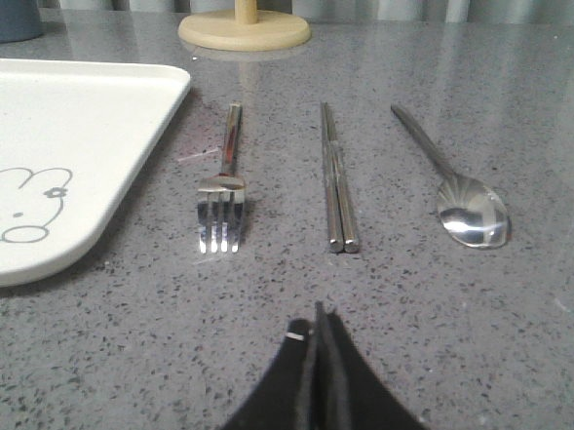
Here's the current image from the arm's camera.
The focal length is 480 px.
How far must I translate sideways so my jaws align with the fork near (221, 192)? Answer in a sentence.
I need to move sideways to line up with the fork near (221, 192), and the move is 0.046 m left.
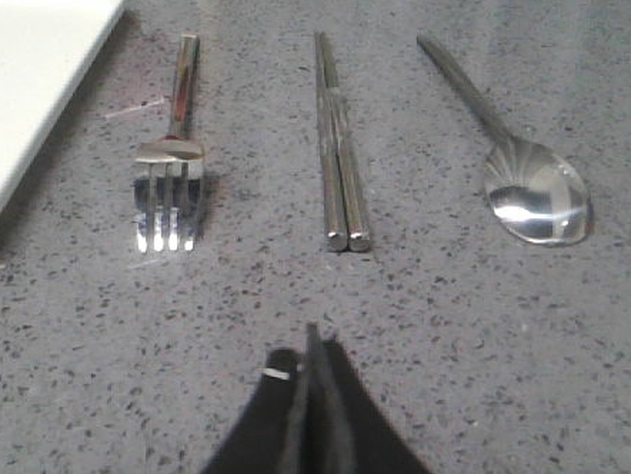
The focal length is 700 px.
How far must I translate sideways so my jaws align with the spoon? Answer in a sentence.
I need to move sideways to line up with the spoon, and the move is 0.083 m right.
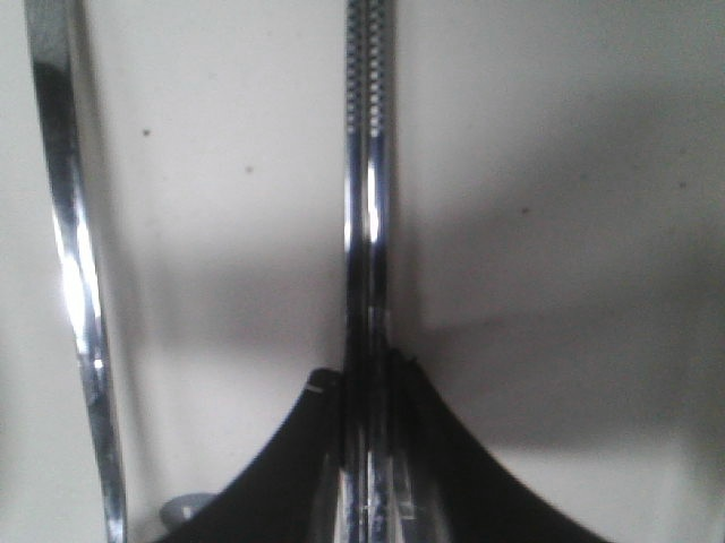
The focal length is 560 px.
How far must I translate sideways so my jaws align with the slim shiny utensil handle near (51, 25)? Answer in a sentence.
I need to move sideways to line up with the slim shiny utensil handle near (51, 25), and the move is 0.061 m left.
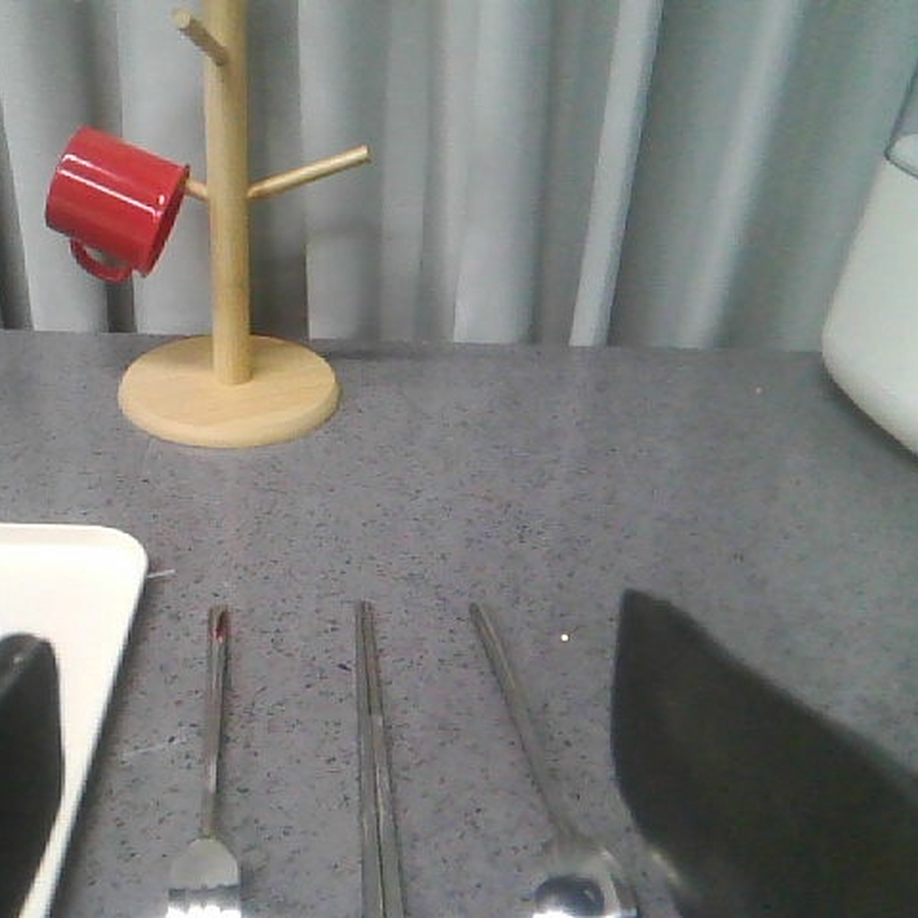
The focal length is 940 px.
How far must I translate sideways so my jaws align with the spoon near (580, 880)? Answer in a sentence.
I need to move sideways to line up with the spoon near (580, 880), and the move is 0.086 m right.
